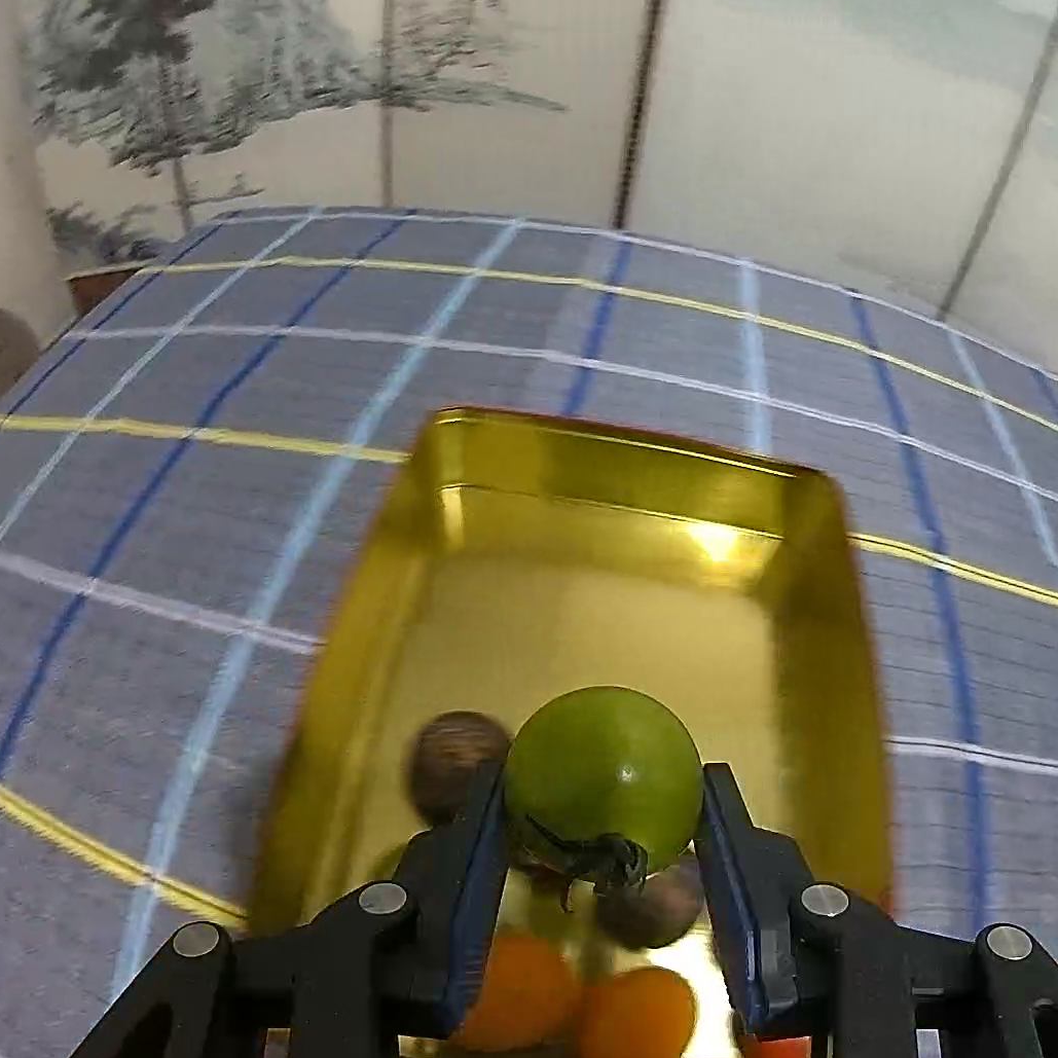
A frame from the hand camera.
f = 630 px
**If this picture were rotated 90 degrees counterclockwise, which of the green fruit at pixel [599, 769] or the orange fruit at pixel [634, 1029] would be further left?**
the green fruit

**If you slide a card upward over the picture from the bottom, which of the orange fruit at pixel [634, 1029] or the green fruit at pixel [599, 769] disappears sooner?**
the orange fruit

